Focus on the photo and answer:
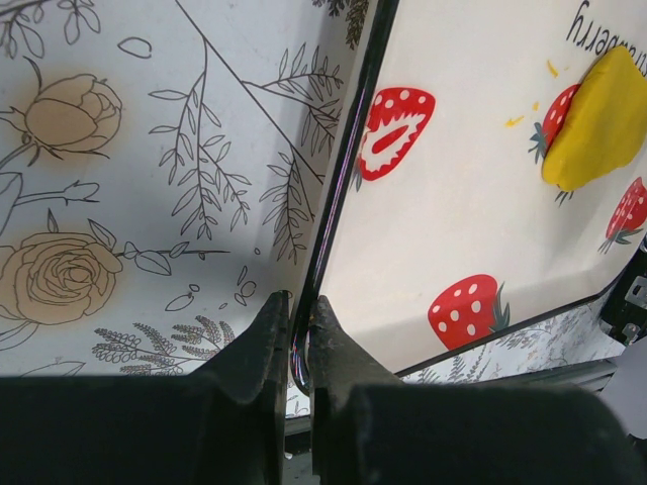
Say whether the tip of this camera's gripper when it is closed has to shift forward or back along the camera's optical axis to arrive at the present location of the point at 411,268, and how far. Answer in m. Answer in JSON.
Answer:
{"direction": "forward", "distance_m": 0.047}

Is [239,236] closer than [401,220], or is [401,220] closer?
[239,236]

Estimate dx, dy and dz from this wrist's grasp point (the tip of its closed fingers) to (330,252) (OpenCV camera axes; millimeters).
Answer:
(11, -17, 9)

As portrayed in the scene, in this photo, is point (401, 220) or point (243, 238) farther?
point (401, 220)

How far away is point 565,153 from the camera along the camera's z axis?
0.233m

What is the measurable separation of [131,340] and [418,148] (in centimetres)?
11.7

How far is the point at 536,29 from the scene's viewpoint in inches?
6.84

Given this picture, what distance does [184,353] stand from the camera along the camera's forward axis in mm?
138

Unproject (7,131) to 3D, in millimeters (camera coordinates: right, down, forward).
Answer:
(-63, -22, 84)

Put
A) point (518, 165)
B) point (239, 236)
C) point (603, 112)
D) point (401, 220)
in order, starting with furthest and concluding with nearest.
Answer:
point (603, 112) → point (518, 165) → point (401, 220) → point (239, 236)

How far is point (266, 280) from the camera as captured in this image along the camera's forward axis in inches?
5.78

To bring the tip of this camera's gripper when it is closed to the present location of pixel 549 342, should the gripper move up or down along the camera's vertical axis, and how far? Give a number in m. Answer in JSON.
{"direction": "down", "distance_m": 0.071}

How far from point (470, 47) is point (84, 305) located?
0.149 m

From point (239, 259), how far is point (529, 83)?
145 millimetres

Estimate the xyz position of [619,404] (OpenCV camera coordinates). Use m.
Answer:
(0.480, 0.264, 0.720)

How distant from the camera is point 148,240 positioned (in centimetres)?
11.3

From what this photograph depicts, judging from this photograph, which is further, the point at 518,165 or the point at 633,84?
the point at 633,84

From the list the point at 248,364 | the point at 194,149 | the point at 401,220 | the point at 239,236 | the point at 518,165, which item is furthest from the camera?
the point at 518,165

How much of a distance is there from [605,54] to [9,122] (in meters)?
0.250

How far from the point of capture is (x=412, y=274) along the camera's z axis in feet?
0.653

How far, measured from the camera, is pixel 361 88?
5.09 inches

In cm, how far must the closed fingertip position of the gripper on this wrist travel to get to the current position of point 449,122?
8.8

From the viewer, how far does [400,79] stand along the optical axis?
5.54 inches

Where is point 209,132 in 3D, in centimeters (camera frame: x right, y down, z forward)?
(-2.9, -2.8, 11.1)

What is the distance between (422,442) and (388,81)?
0.126m

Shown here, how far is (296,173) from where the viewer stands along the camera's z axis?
134mm

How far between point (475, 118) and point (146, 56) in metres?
0.129
